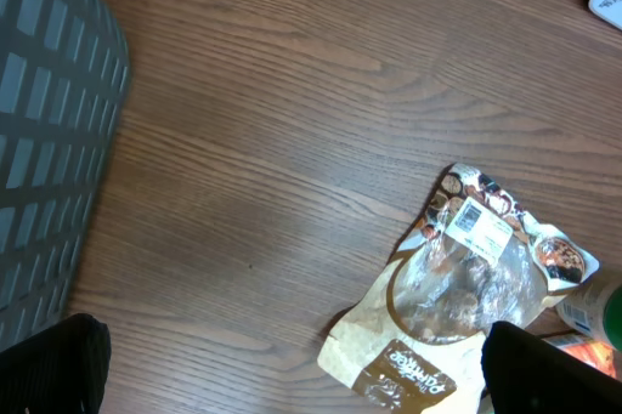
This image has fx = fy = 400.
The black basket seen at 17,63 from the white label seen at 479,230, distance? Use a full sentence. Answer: The white label seen at 479,230 lies at a distance from the black basket seen at 17,63 of about 34.6 centimeters.
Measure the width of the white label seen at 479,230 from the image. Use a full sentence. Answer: The width across the white label seen at 479,230 works out to 5.0 centimeters.
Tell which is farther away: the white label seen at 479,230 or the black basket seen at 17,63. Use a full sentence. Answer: Of the white label seen at 479,230 and the black basket seen at 17,63, the one farther from the camera is the white label.
